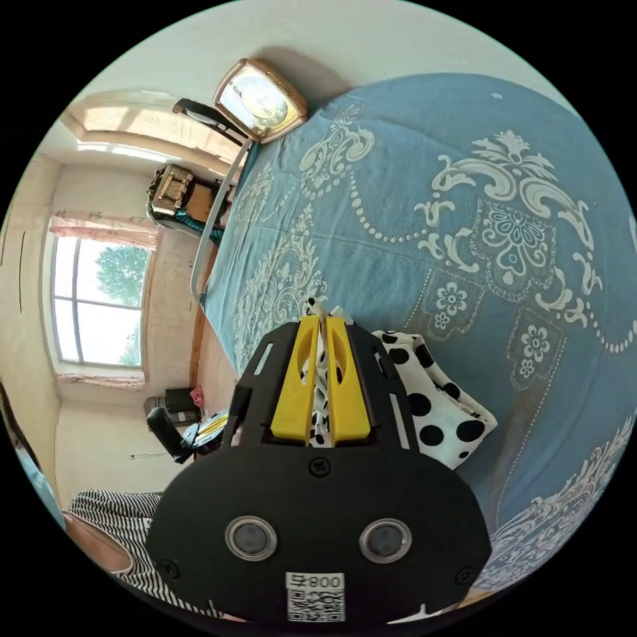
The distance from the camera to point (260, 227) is 0.70 m.
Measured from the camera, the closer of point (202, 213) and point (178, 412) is point (202, 213).
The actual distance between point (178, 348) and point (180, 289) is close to 1.41 m.
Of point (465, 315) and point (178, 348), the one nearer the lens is point (465, 315).
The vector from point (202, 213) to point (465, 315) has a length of 3.44 m.
